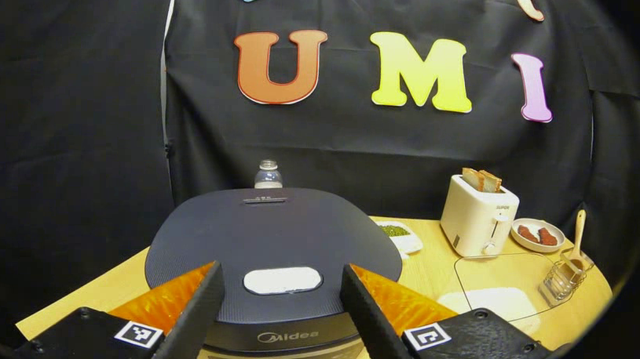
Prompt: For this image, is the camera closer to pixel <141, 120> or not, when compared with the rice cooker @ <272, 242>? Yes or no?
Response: no

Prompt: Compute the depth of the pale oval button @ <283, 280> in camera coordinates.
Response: 13.7 centimeters

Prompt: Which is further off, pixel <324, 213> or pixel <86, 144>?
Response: pixel <86, 144>

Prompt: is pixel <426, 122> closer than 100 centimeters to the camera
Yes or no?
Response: yes

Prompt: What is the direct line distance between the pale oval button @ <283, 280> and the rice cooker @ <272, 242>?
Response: 4.1 centimeters

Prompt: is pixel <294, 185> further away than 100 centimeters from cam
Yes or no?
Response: no

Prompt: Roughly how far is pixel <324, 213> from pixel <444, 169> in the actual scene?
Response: 59.1 centimeters

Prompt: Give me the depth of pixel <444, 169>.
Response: 67.9 centimeters

